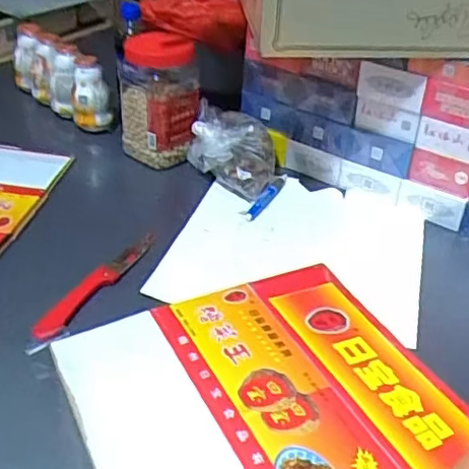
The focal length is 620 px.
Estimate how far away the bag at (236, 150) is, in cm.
88.9
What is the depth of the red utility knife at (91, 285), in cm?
67.3
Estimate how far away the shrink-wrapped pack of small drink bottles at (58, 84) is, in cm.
101.0
